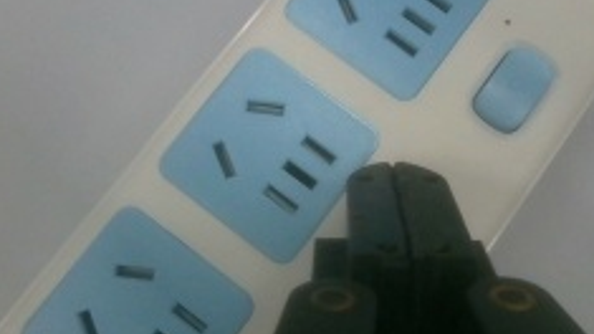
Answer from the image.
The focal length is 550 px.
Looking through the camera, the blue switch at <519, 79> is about 110 millimetres away.
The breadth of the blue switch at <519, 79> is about 10 millimetres.
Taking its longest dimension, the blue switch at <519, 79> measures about 18 millimetres.
